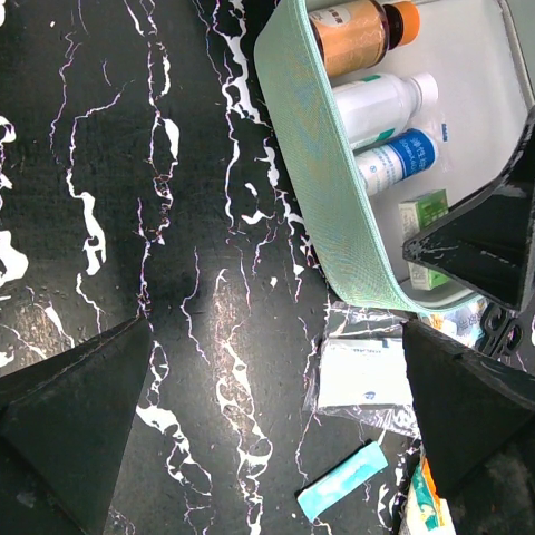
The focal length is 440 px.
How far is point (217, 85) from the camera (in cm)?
30.3
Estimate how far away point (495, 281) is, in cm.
23.0
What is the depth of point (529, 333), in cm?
40.0
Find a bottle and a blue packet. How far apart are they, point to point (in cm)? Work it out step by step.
Bottle: pixel (378, 105), depth ~ 28.8 cm
Blue packet: pixel (368, 461), depth ~ 34.0 cm
Gap in the image plane ~ 26.0 cm
Depth gap = 34.0 - 28.8 = 5.2 cm
Total distance = sqrt(gap in the image plane**2 + depth gap**2) = sqrt(26.0**2 + 5.2**2) = 26.5 cm
